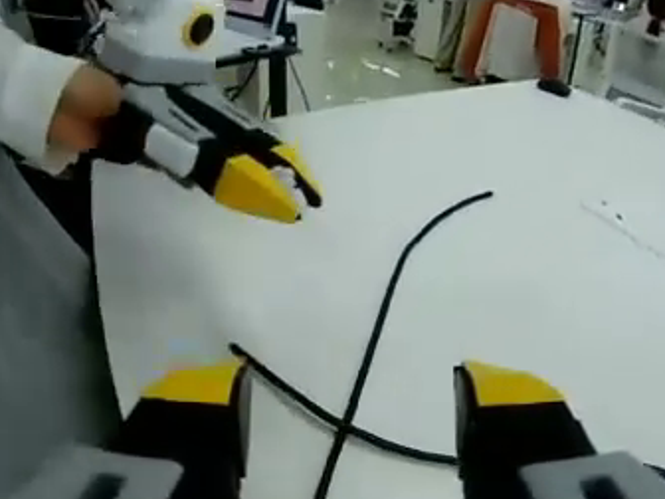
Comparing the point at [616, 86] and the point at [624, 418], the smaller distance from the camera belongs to the point at [624, 418].
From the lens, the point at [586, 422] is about 25.7 centimeters away.
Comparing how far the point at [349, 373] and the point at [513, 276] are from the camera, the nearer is the point at [349, 373].
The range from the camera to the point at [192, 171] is 22.5 centimeters.
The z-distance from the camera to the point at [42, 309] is 28.8 centimeters.
